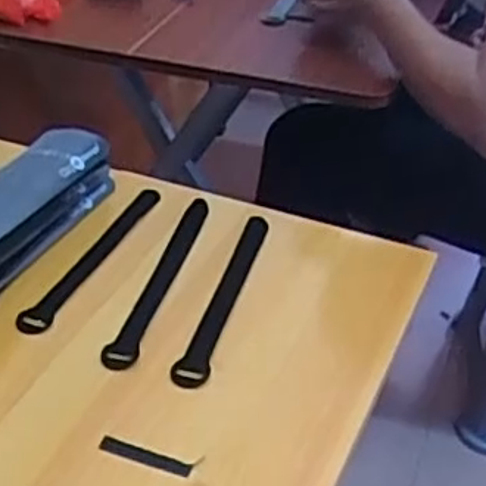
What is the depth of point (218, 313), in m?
0.64
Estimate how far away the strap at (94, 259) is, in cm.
67.8
